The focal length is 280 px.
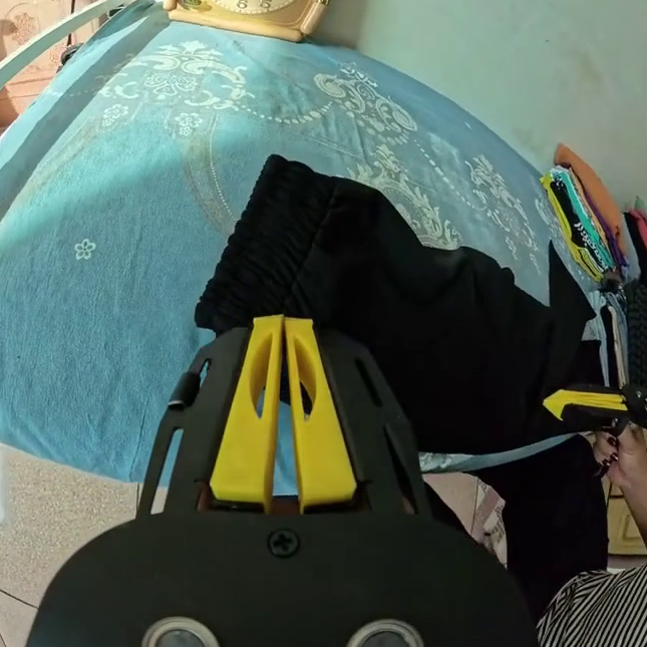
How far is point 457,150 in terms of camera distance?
2.468ft

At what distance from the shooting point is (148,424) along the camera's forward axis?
25.2cm

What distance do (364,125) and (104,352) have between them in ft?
2.294

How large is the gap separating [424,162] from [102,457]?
860 millimetres

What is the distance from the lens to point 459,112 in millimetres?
897

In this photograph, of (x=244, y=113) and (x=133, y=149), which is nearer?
(x=133, y=149)

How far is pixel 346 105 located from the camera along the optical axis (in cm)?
58.8

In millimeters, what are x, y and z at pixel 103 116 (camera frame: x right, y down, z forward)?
(-383, -385, 326)

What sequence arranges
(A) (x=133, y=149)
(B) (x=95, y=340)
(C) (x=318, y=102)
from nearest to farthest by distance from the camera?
(B) (x=95, y=340) < (A) (x=133, y=149) < (C) (x=318, y=102)

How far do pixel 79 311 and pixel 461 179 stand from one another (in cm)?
90.4

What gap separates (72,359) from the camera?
232mm

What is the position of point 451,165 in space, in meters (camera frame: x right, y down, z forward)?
(0.379, -0.449, 0.700)

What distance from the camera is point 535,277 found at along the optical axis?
0.725m

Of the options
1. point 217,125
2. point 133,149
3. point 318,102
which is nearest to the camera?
point 133,149

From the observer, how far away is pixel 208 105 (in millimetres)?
421

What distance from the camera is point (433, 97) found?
840 mm

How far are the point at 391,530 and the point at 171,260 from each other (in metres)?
0.357

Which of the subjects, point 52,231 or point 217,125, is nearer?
point 52,231

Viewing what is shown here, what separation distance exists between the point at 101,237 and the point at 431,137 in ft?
2.837

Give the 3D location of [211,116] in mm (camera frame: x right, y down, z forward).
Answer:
(-196, -388, 416)

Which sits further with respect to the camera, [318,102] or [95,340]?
[318,102]

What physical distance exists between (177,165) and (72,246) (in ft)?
0.660

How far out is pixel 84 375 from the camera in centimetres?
23.5
